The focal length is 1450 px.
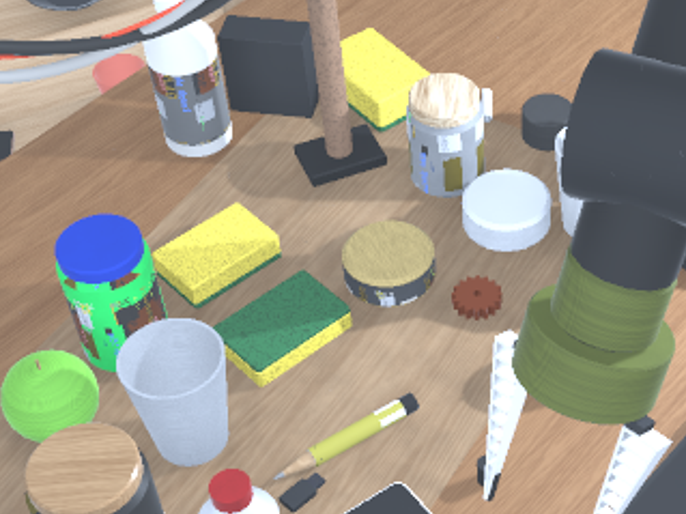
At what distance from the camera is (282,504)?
119.3cm

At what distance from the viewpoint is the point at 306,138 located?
1514 mm

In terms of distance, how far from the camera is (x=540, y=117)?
1.456m

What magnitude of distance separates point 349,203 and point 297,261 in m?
0.090

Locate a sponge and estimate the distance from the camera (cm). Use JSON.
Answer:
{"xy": [216, 254], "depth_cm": 136.3}

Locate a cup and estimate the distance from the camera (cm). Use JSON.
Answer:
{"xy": [175, 370], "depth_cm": 123.9}

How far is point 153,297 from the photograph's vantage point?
1.273 meters

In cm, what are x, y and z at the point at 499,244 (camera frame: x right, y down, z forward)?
(14.7, -1.2, 136.4)

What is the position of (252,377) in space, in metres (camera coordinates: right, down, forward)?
(-0.078, 0.105, 1.284)

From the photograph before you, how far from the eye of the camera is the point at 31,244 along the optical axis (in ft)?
4.717

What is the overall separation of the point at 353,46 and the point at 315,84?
6.1 centimetres

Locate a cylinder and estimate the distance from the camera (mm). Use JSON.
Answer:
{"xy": [545, 119], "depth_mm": 1453}

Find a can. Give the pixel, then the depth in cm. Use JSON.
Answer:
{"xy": [388, 263], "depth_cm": 132.8}

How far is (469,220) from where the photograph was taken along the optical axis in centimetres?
136.9

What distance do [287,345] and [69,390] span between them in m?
0.187

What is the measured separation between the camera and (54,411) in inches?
47.83

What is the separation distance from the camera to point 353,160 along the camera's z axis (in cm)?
146.2

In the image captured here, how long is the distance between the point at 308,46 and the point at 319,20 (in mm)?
145
